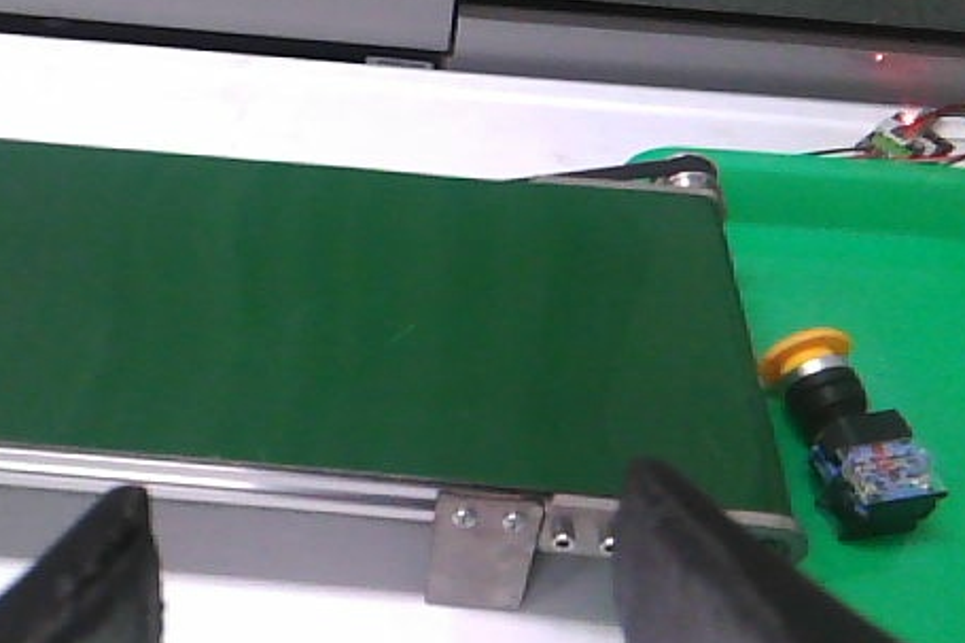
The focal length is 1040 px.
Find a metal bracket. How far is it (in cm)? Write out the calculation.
Pixel: (484, 533)
Edges: (433, 544), (532, 555)
Apparent size = sqrt((532 - 433)^2 + (555 - 544)^2) = 100 px
Physical size ≈ 3.2 cm
Distance = focal length * physical size / apparent size = 1040 * 3.2 / 100 = 33.3 cm
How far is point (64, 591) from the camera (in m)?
0.088
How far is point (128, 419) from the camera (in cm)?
33.5
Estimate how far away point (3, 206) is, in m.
0.400
